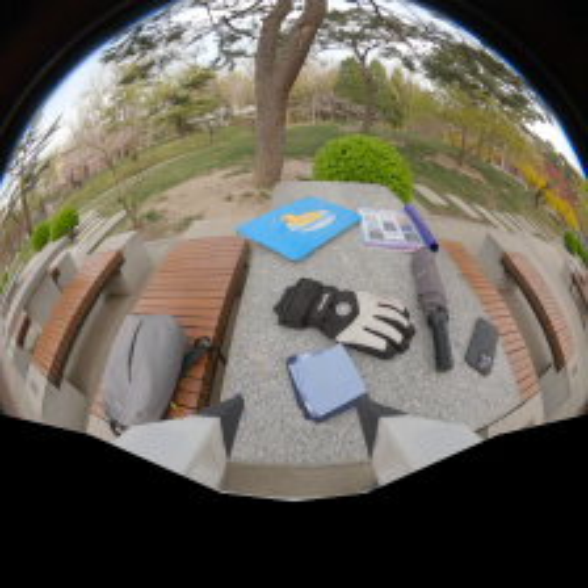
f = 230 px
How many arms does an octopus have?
An octopus has eight arms.
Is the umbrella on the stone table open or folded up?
Folded up
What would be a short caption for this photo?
Personal belongings on a park table
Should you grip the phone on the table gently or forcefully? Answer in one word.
Gently
Distance of the folded dark umbrella near (431,305) from the lens?
Around 38.7 cm.
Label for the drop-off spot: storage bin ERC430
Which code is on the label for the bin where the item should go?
ERC430
